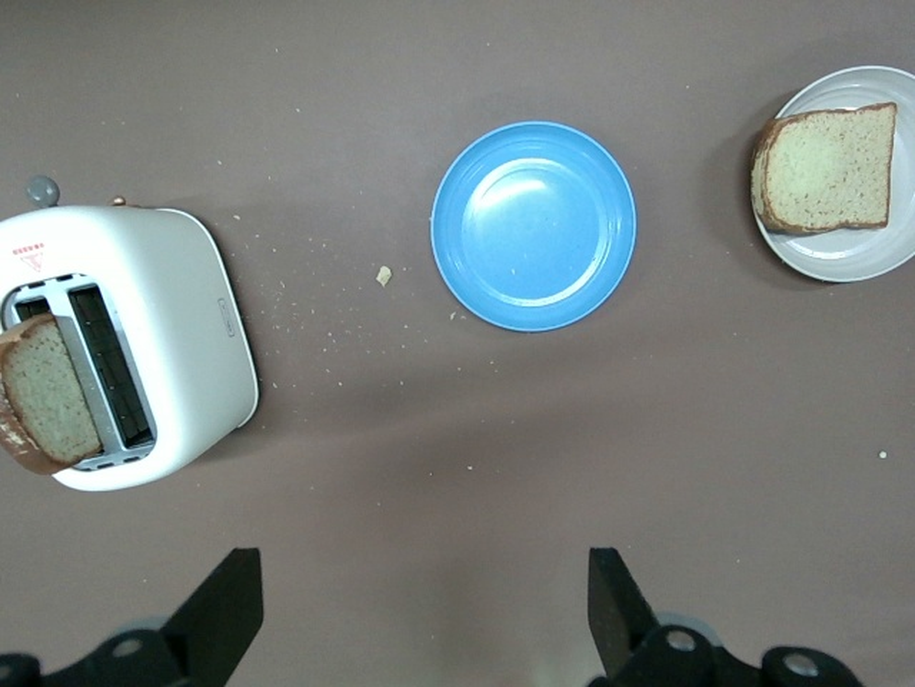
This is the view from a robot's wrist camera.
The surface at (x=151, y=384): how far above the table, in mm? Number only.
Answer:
163
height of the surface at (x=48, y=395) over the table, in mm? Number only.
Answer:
192
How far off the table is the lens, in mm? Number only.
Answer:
572
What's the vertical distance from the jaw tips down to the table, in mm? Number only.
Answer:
422
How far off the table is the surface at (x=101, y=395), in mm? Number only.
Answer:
158
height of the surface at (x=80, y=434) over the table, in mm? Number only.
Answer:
177
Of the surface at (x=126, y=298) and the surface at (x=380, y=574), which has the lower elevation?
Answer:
surface at (x=380, y=574)
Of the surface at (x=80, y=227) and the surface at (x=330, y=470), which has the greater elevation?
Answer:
surface at (x=80, y=227)
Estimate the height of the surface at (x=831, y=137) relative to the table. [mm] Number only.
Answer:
34
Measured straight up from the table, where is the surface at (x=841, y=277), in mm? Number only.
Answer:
22
